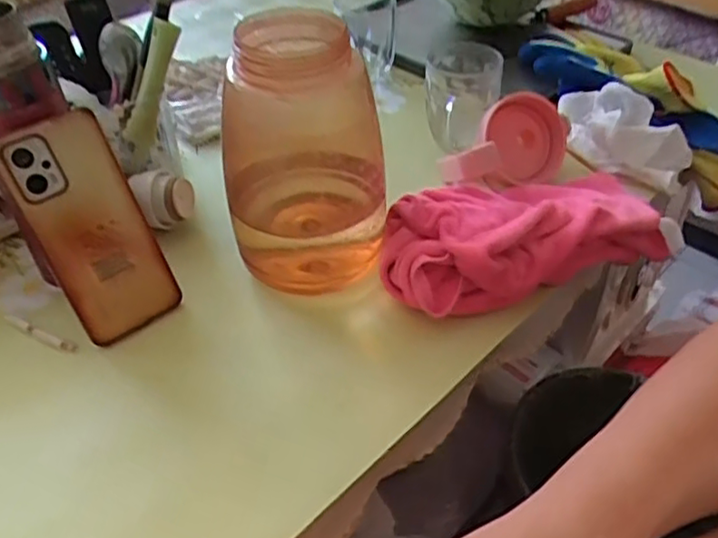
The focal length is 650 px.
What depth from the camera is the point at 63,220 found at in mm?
471

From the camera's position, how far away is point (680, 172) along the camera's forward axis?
64.5cm

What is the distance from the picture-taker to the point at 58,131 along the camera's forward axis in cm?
45.4

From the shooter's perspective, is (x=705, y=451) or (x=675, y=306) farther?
(x=675, y=306)

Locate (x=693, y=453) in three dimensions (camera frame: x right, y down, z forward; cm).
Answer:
(16.3, 9.0, 31.1)

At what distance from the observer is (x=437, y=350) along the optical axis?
0.49 m

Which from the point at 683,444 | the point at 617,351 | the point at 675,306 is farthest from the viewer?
the point at 675,306

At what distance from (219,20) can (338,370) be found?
0.58 m

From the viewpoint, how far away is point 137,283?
1.642ft

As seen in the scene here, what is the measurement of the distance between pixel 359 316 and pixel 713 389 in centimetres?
26.5

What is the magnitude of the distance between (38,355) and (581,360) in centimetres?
69.0

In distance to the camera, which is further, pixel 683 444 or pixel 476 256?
pixel 476 256

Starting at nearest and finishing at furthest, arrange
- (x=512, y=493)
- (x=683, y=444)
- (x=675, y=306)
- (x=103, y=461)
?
1. (x=683, y=444)
2. (x=103, y=461)
3. (x=512, y=493)
4. (x=675, y=306)

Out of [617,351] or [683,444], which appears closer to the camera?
[683,444]

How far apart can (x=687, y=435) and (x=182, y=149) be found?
573 millimetres

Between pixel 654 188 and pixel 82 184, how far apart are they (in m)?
0.53

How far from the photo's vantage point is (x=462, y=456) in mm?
823

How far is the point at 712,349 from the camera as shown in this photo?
347 millimetres

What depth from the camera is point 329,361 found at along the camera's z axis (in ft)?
1.64

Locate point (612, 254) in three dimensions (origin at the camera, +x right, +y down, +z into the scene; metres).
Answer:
(0.216, -0.012, 0.545)

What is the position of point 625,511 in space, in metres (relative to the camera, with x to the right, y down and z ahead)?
(0.115, 0.104, 0.275)

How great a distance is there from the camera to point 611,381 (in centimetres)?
73.8

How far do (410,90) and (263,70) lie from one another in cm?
42.0
